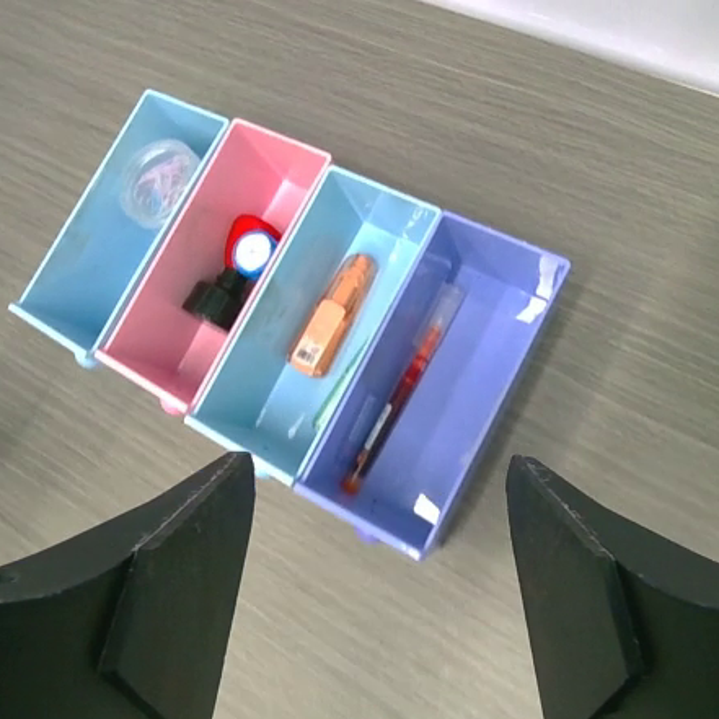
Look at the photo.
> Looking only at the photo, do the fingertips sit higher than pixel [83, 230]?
no
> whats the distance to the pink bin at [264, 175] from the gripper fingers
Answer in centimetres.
33.1 centimetres
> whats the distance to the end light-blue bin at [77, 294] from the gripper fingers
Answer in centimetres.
35.6 centimetres
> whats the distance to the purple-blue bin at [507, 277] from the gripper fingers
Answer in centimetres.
26.0 centimetres
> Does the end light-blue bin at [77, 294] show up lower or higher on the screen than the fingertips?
higher
